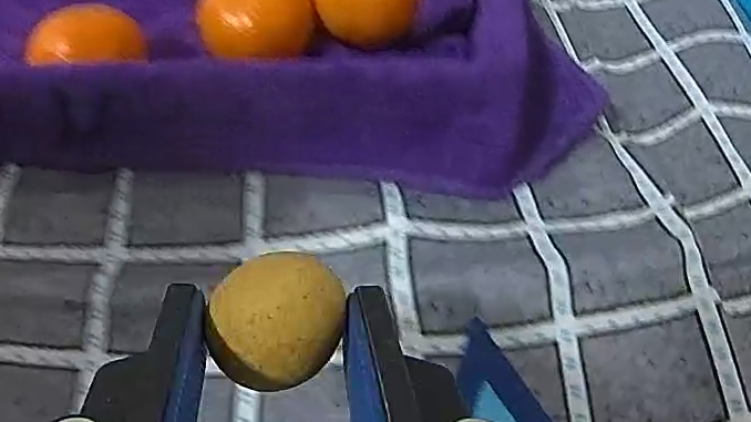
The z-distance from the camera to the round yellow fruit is 10.8 cm.
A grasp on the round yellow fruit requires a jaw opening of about 2.5 cm.
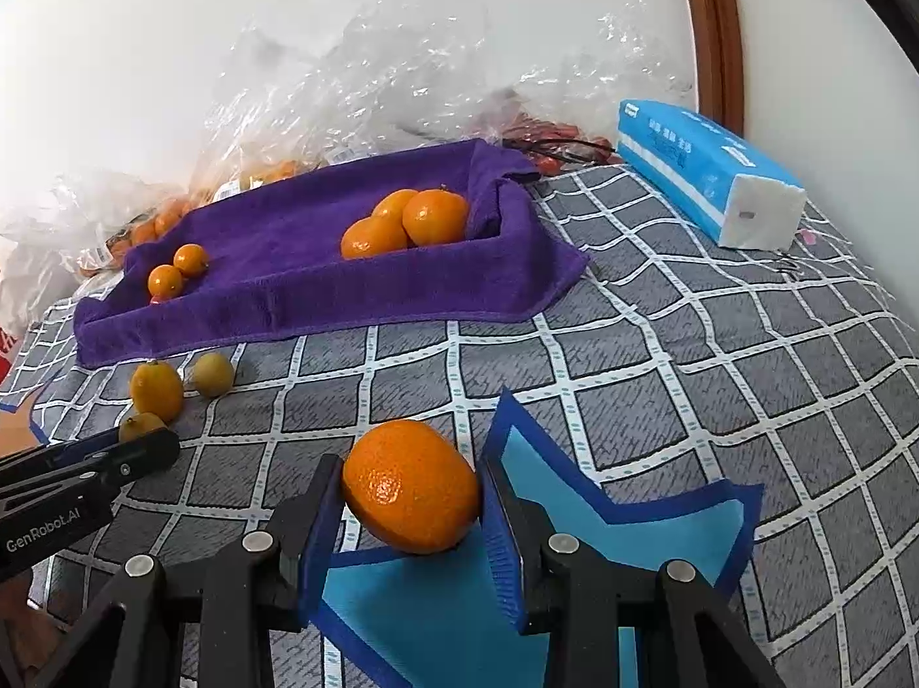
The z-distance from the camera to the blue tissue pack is 17.6 cm.
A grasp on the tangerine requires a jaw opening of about 4.0 cm.
